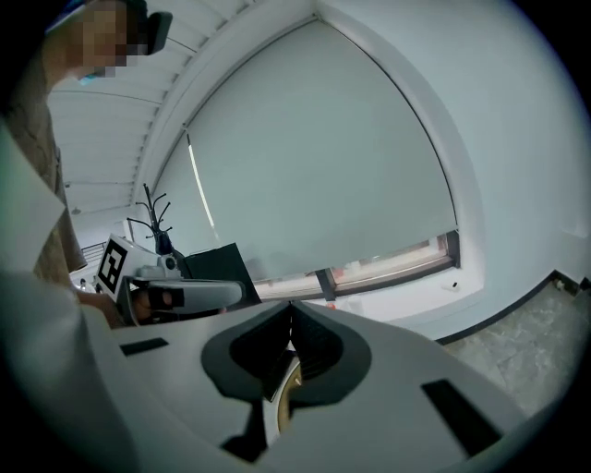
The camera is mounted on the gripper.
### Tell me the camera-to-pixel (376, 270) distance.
about 39.4 inches

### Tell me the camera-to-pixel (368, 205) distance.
about 27.2 inches

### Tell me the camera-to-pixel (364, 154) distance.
about 25.2 inches

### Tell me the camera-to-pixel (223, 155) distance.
about 39.4 inches

